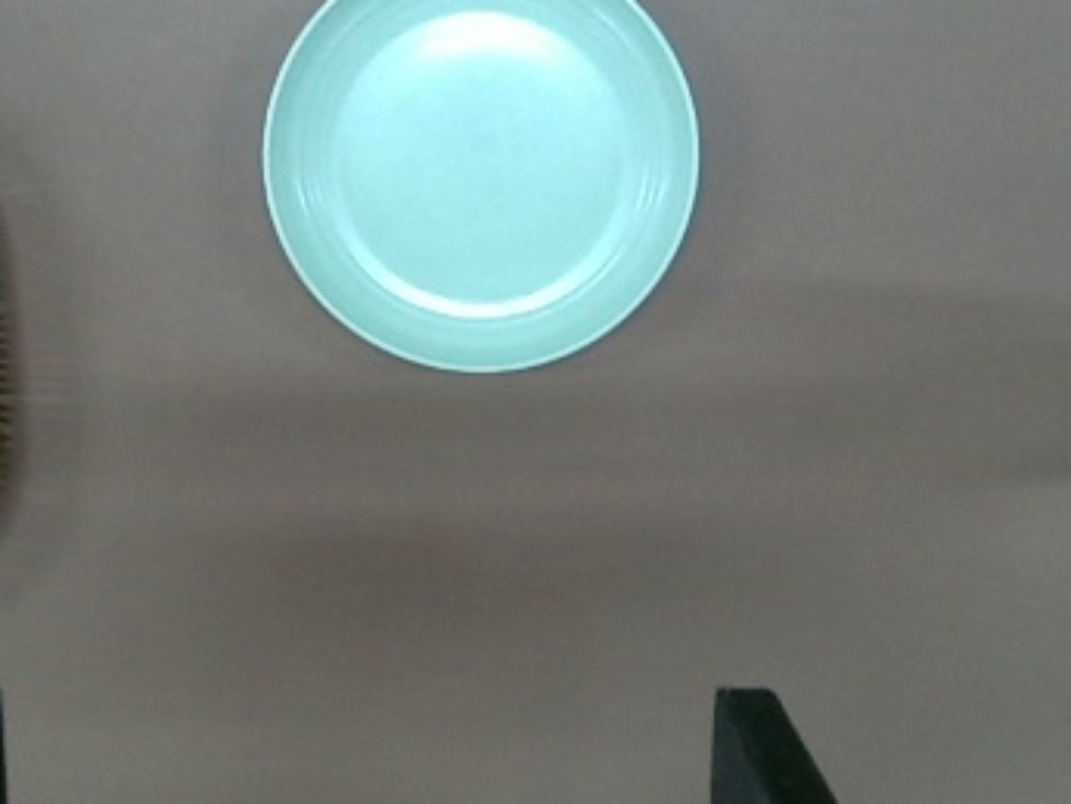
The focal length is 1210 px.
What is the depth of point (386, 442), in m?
0.588
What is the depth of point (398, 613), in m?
0.598
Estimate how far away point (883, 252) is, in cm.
57.1
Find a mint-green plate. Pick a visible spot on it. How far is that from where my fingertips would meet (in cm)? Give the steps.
Where the fingertips would meet: pixel (362, 713), depth: about 16.4 cm
Mint-green plate: pixel (479, 135), depth: about 56.7 cm
Ahead = object depth - fingertip depth = 56.7 - 16.4 = 40.3 cm
Right of the fingertips: about 3.0 cm
Down from the fingertips: about -12.0 cm
Straight-line distance = sqrt(ahead^2 + right^2 + down^2) = sqrt(40.3^2 + 3.0^2 + (-12.0)^2) = 42.2 cm
